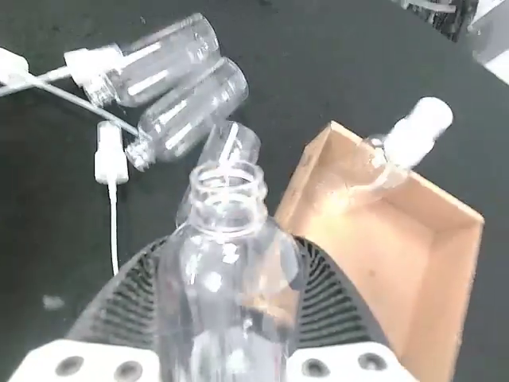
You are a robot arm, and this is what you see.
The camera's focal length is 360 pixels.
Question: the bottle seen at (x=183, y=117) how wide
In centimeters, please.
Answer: 4.5 centimeters

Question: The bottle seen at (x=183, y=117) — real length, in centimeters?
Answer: 12.4 centimeters

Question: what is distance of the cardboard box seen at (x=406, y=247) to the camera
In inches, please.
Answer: 12.9 inches

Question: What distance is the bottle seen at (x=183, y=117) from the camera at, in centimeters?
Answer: 28.7 centimeters

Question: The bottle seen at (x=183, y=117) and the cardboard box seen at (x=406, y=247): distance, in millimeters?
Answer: 227 millimeters

